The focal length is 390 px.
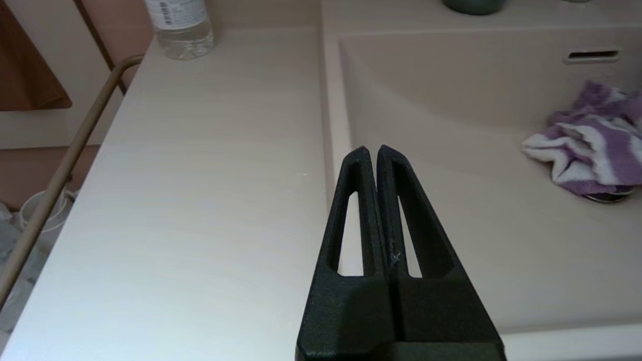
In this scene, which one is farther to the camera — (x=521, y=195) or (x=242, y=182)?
(x=521, y=195)

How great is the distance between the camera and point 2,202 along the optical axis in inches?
32.35

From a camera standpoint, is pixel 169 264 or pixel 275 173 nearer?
pixel 169 264

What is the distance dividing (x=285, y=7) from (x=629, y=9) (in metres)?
0.410

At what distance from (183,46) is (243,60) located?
0.072 meters

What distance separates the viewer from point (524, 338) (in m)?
0.203

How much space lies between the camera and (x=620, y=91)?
0.444 m

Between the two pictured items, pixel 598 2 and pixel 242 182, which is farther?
pixel 598 2

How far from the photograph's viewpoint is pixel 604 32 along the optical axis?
408 millimetres

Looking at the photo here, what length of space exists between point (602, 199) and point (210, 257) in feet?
1.319

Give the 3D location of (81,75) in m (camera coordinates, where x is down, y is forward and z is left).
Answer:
(-0.153, 0.573, 0.350)

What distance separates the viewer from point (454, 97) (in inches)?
17.71

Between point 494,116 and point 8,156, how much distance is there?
2.637ft

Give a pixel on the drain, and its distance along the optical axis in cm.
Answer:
[607, 196], 39.8 cm

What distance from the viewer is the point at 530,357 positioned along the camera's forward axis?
19.8 centimetres

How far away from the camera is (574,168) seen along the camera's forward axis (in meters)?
0.415

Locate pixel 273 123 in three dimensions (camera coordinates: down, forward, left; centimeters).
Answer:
(-5.8, 39.8, 4.8)

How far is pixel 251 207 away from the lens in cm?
32.5
